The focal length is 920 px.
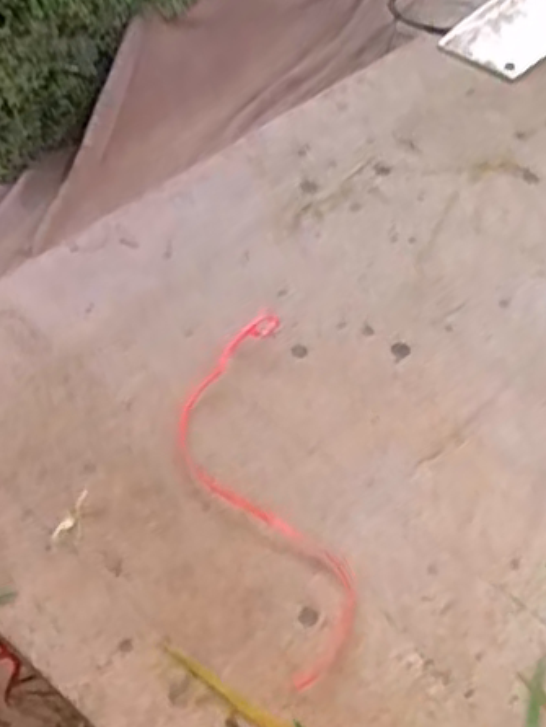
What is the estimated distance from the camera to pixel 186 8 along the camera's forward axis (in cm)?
135.9

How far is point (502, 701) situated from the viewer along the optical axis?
0.461 metres

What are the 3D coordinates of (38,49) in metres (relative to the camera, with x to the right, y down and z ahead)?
(-0.301, -0.395, 1.203)

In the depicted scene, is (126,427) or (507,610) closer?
(507,610)

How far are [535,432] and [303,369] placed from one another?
151mm

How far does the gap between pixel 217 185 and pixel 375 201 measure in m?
0.124

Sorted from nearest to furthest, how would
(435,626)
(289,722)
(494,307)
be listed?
(289,722) → (435,626) → (494,307)

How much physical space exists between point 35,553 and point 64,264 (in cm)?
22.5

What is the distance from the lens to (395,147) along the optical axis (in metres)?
0.789

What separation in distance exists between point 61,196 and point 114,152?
0.116 metres

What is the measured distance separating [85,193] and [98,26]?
8.42 inches

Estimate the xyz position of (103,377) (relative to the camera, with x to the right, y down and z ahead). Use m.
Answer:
(-0.108, 0.010, 0.582)

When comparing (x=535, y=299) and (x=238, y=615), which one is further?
(x=535, y=299)

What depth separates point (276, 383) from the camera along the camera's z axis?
0.591 m

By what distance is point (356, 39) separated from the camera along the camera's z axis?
5.258ft

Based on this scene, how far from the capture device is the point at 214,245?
68.8 centimetres

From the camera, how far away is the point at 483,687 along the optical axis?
46.6 cm

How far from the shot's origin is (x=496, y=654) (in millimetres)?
478

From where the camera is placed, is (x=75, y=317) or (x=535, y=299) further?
(x=535, y=299)

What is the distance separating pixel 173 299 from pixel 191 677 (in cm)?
27.3

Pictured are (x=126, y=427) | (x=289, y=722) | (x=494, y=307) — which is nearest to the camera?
(x=289, y=722)

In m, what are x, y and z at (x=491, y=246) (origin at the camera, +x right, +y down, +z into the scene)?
(0.162, -0.084, 0.711)

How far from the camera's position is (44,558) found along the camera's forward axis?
19.35 inches
